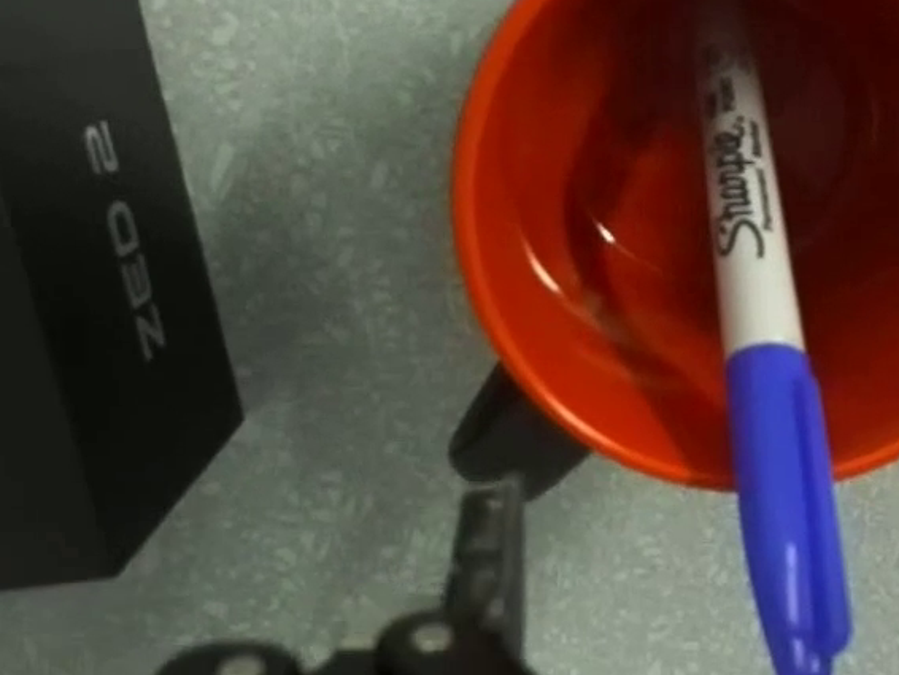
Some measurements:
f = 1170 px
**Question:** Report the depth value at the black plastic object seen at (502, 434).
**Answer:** Around 0.196 m

